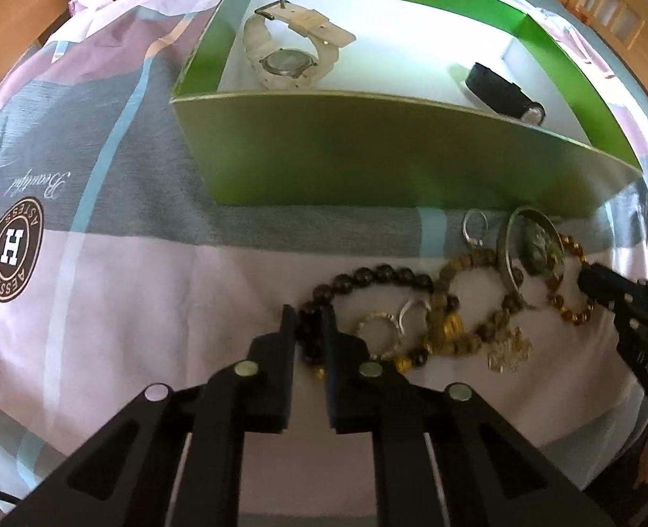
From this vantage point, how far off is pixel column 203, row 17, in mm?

Depth: 204 mm.

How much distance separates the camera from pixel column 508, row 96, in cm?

I'd estimate 16.2 cm.

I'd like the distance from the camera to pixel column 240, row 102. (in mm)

Its depth is about 77 mm.

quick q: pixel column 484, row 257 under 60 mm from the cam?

No.

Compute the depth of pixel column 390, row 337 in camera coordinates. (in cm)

It's roughly 12.9 cm from the lens.

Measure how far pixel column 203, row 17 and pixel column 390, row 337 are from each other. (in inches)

Around 13.2 in.

